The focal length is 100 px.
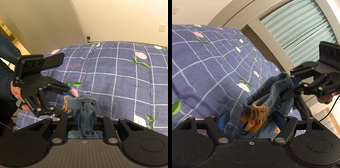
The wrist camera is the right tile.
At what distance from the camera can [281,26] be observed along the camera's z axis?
181.7 centimetres

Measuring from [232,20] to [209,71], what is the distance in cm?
162.2

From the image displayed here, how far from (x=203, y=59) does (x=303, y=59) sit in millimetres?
2375

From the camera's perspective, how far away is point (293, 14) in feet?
5.405

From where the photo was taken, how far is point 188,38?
19.1 cm

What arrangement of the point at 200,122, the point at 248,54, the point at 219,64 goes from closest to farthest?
the point at 200,122
the point at 219,64
the point at 248,54

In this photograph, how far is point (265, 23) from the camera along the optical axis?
1805 mm

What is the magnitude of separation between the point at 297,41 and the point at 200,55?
7.390ft

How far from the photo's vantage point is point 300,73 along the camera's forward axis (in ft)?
0.637

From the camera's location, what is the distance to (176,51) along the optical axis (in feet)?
0.459

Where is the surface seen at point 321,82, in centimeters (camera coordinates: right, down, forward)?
(11.5, -0.5, 14.2)

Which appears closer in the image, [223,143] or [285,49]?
[223,143]

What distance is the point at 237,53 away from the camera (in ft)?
1.524

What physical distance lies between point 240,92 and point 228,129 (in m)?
0.133

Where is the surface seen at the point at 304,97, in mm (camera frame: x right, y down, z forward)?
(1150, 300, 2083)

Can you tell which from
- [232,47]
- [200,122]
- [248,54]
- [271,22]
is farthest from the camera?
[271,22]

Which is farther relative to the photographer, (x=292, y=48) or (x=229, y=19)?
(x=292, y=48)

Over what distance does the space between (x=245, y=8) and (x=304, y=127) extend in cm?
181.2

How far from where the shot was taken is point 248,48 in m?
0.765

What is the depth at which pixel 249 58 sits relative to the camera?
0.602 meters

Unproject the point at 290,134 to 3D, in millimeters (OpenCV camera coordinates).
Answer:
(28, 40, 66)

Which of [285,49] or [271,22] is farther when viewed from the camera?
[285,49]

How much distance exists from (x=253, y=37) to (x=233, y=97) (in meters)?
1.689
